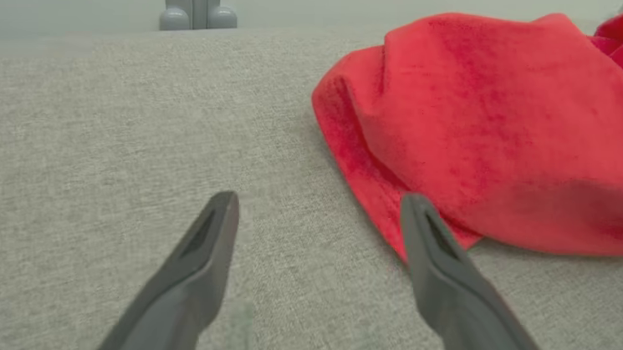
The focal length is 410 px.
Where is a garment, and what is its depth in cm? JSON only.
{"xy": [565, 132], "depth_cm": 15.5}
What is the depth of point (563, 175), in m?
0.154
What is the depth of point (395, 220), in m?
0.170
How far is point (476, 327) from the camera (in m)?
0.068
